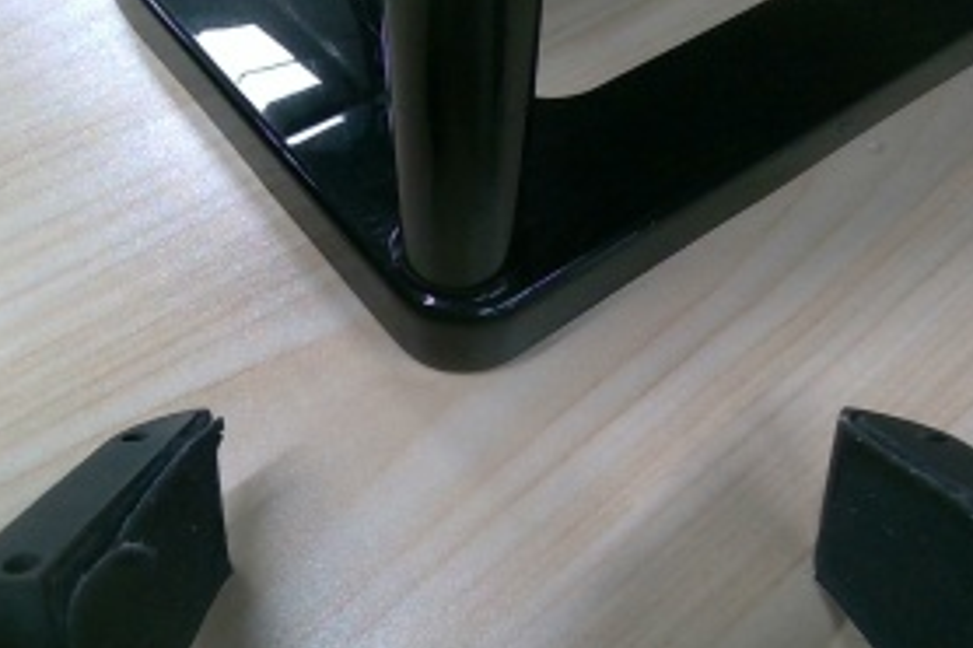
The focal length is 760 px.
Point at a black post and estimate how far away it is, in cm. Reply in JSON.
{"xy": [460, 26], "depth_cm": 7.3}
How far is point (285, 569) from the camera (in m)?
0.102
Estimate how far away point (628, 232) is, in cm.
11.4
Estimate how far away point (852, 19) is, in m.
0.138
